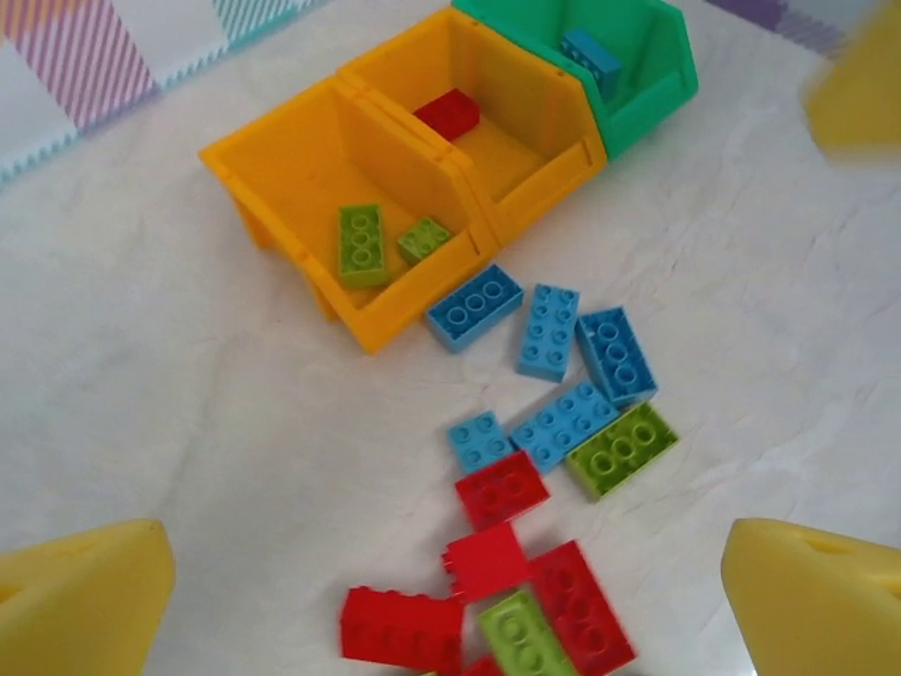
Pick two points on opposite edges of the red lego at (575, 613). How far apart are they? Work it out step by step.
True size ≈ 3.2 cm
Edges: (553, 625), (605, 598)
Size in pixels = √((605 − 553)² + (625 − 598)²) = 59 px
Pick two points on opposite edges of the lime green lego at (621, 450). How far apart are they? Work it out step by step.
True size ≈ 3.0 cm
Edges: (606, 428), (636, 470)
Size in pixels = √((636 − 606)² + (470 − 428)²) = 52 px
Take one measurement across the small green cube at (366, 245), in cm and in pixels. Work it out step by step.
True size ≈ 3.4 cm
Edges: (340, 248), (383, 244)
Size in pixels = √((383 − 340)² + (248 − 244)²) = 43 px
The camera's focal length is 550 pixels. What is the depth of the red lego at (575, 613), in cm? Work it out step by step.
Depth = focal length × true size ÷ size in pixels = 550 × 3.2 ÷ 59 = 29.8 cm
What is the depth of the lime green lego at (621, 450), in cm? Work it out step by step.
Depth = focal length × true size ÷ size in pixels = 550 × 3.0 ÷ 52 = 31.7 cm
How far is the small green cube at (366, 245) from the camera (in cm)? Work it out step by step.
Depth = focal length × true size ÷ size in pixels = 550 × 3.4 ÷ 43 = 43.5 cm
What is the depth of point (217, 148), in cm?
37.9
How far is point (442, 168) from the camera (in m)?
0.362
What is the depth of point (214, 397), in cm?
37.7
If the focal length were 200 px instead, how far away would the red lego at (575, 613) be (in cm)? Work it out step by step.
Depth = focal length × true size ÷ size in pixels = 200 × 3.2 ÷ 59 = 10.8 cm
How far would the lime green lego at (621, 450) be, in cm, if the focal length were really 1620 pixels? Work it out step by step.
Depth = focal length × true size ÷ size in pixels = 1620 × 3.0 ÷ 52 = 93.5 cm
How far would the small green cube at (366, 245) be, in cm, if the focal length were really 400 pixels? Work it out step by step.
Depth = focal length × true size ÷ size in pixels = 400 × 3.4 ÷ 43 = 31.6 cm
